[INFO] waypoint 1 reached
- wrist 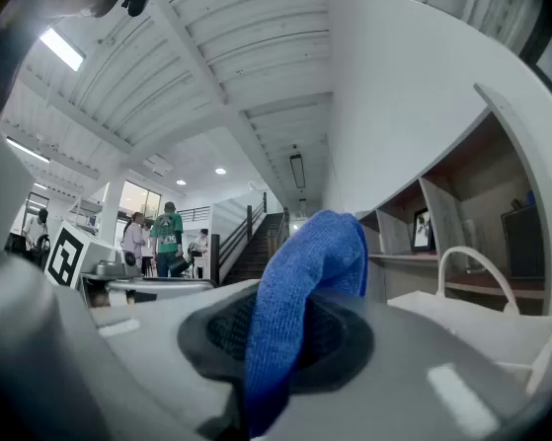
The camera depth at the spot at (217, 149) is 274 centimetres.
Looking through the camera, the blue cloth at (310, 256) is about 9 centimetres away.
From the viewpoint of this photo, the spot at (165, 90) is 119 centimetres away.
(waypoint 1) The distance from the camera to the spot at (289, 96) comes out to 134 centimetres.
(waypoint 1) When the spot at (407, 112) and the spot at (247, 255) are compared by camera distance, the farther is the spot at (247, 255).
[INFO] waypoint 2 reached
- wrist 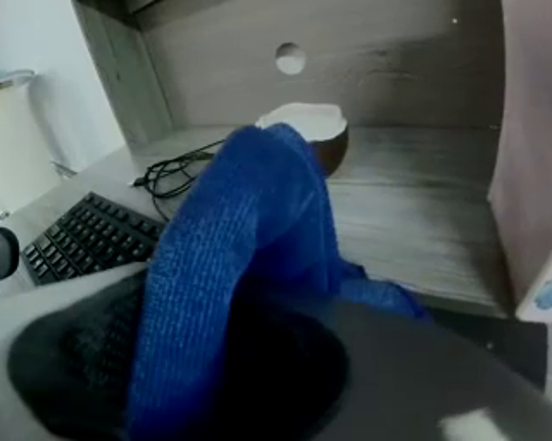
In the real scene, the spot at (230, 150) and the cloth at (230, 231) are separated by 3 centimetres, point to point.
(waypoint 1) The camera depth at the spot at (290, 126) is 199 centimetres.
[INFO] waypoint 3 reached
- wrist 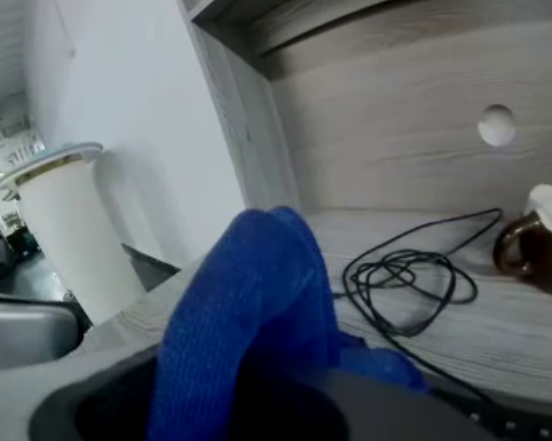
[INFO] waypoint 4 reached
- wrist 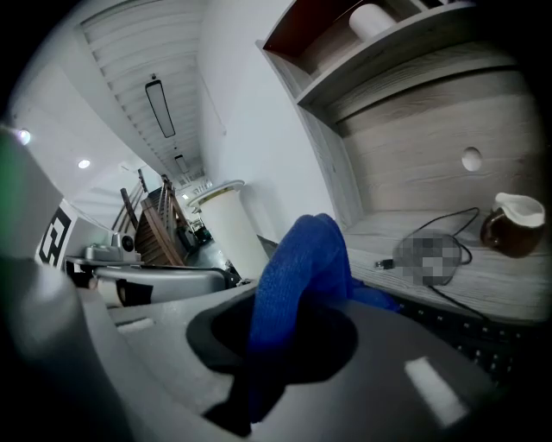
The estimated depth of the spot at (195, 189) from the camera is 397 centimetres.
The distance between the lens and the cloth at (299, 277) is 7 centimetres.
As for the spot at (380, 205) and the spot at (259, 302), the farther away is the spot at (380, 205).
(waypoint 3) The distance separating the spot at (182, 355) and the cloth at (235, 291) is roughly 3 centimetres.
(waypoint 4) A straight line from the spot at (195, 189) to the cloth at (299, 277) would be 493 centimetres long.
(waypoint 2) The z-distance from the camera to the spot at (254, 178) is 9 centimetres.
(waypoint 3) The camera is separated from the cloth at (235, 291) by 8 centimetres.
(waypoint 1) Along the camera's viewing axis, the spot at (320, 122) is 192 centimetres out.
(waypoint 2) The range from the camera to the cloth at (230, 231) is 8 centimetres.
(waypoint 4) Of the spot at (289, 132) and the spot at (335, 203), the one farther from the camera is the spot at (289, 132).
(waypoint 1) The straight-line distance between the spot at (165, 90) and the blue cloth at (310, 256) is 236 centimetres.
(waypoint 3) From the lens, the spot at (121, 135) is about 85 centimetres away.
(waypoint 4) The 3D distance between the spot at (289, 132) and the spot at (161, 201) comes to 315 centimetres.
